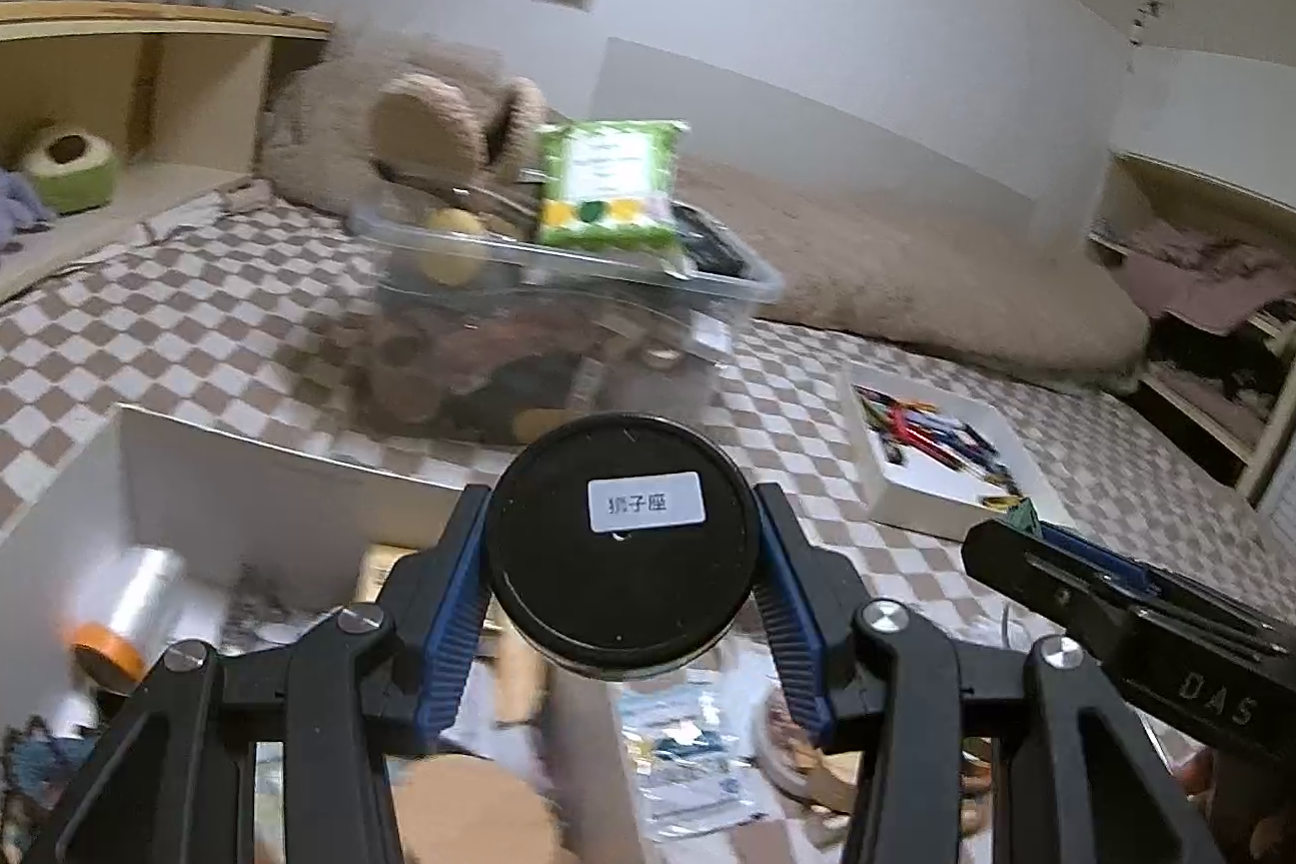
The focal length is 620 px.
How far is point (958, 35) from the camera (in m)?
1.165
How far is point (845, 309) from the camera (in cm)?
103.6
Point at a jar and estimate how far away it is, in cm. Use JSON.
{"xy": [623, 559], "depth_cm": 9.8}
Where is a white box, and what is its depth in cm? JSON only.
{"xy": [243, 459], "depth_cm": 26.9}
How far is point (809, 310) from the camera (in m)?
1.039
